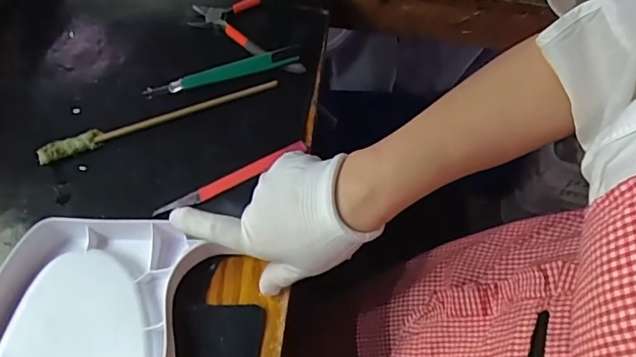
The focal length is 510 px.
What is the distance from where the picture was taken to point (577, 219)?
0.461m

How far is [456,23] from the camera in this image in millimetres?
638

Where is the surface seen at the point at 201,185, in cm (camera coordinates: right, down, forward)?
(-10.8, 0.6, 47.5)

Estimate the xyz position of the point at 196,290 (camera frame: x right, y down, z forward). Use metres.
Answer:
(-0.100, 0.092, 0.423)

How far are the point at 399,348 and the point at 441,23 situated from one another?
0.399m

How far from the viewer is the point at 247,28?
0.570 metres

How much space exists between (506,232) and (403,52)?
0.590 m

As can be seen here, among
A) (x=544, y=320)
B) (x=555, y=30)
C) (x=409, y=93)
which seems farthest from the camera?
(x=409, y=93)

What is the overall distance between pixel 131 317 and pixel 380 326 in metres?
0.247

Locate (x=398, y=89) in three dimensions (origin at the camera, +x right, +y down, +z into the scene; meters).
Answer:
(0.170, -0.189, 1.070)

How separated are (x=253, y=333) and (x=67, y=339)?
138mm

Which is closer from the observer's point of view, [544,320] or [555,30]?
[555,30]

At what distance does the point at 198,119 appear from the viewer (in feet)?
1.692

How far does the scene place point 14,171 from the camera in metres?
0.493

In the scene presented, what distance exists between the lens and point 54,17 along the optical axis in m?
0.593

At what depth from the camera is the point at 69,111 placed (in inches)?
20.71

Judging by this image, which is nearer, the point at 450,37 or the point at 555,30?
the point at 555,30

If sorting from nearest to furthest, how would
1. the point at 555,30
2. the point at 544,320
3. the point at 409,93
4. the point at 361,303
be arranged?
the point at 555,30 → the point at 544,320 → the point at 361,303 → the point at 409,93

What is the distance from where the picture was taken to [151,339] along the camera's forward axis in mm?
388

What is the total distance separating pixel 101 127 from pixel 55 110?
0.058m

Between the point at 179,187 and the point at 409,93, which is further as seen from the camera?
the point at 409,93

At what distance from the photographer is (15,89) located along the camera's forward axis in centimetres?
53.2

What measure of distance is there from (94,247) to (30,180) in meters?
0.114
